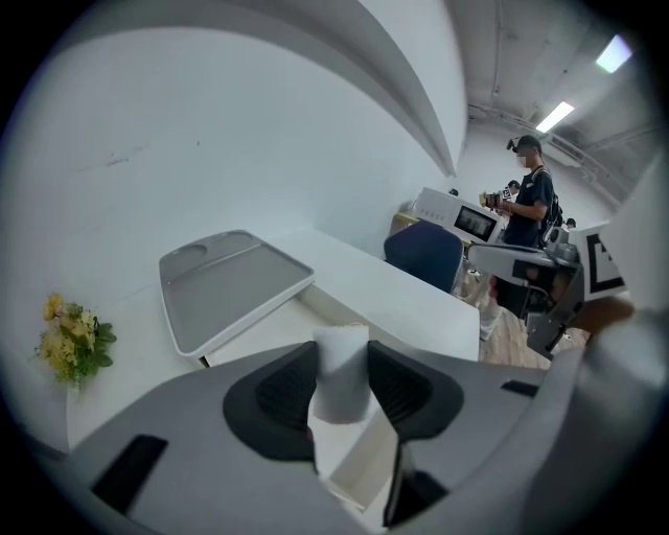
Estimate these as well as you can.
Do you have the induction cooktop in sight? no
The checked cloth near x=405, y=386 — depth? I can't find the checked cloth in this picture.
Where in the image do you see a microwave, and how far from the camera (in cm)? x=471, y=221, 86.6 centimetres
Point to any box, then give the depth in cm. x=302, y=312, 24.8 centimetres
